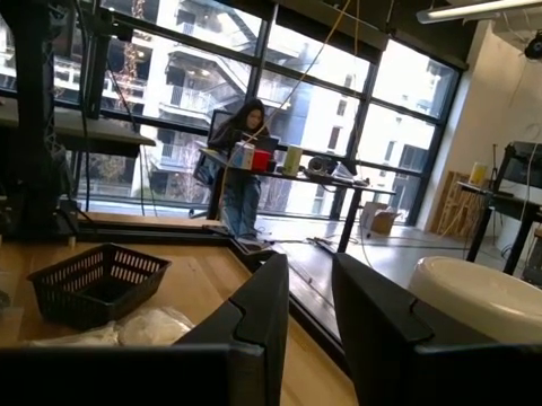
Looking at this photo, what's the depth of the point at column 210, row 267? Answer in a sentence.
The camera is separated from the point at column 210, row 267 by 0.694 metres.
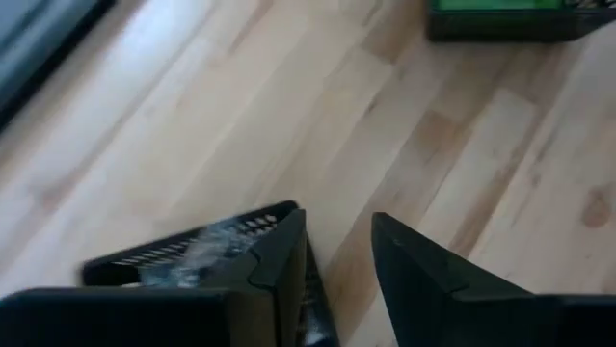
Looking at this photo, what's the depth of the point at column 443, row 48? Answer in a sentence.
The camera is separated from the point at column 443, row 48 by 0.283 metres.
